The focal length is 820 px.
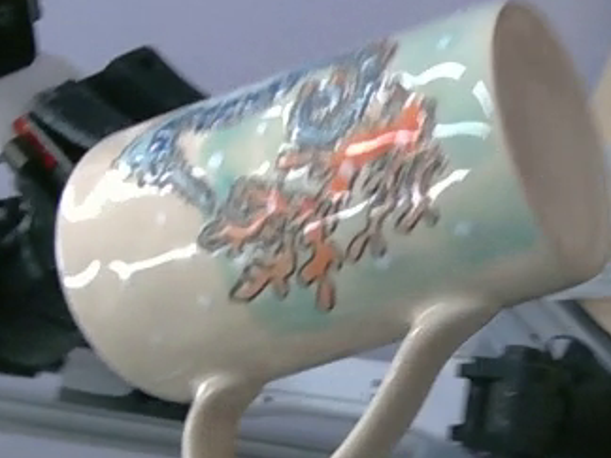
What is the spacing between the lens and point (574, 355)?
0.703 metres

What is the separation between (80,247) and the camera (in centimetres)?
24.6

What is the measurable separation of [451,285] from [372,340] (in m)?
0.032

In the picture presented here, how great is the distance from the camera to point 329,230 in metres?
0.204

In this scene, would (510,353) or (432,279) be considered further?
(510,353)

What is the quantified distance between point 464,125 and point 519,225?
0.084 feet

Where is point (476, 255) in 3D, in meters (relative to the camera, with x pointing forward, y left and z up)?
(0.187, -0.040, -0.006)

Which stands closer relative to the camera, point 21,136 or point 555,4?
point 21,136

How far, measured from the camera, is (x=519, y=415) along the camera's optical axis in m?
0.578

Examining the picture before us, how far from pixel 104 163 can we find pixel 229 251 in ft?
0.178

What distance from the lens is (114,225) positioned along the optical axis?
240mm

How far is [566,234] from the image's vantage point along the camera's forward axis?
0.612ft

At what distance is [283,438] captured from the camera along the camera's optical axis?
0.922 meters

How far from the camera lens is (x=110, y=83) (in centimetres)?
33.0

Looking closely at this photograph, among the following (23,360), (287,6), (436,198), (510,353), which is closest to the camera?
(436,198)

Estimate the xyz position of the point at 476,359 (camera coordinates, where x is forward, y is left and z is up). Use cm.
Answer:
(60.8, -13.0, -9.9)

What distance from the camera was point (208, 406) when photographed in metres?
0.241

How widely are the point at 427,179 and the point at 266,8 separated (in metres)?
0.601

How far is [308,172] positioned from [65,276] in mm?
85

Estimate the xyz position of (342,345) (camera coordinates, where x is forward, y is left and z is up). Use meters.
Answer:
(0.221, -0.010, -0.032)

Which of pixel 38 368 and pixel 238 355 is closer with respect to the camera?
pixel 238 355

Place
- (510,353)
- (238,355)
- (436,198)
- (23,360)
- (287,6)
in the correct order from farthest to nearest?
(287,6) → (510,353) → (23,360) → (238,355) → (436,198)

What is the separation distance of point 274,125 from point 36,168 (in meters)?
0.133
